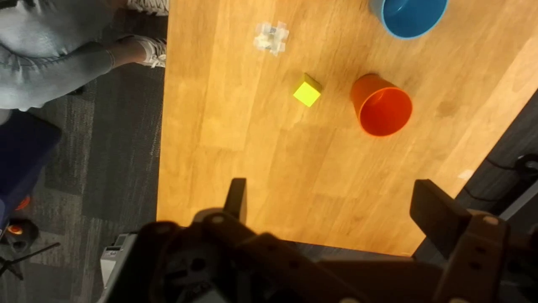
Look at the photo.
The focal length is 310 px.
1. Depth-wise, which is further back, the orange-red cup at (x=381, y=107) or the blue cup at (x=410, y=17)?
The orange-red cup
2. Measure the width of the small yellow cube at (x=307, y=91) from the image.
3.6 cm
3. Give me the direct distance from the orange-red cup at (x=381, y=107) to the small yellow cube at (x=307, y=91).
12.5 cm
